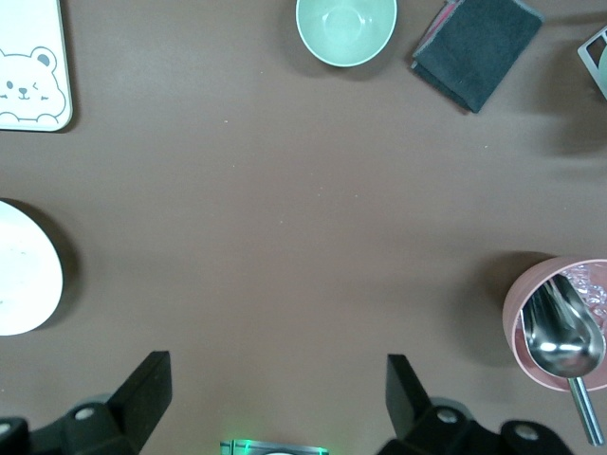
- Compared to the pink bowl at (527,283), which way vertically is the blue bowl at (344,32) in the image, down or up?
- Up
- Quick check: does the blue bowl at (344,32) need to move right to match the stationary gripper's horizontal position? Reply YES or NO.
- NO
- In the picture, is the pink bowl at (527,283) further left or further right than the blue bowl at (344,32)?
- Right
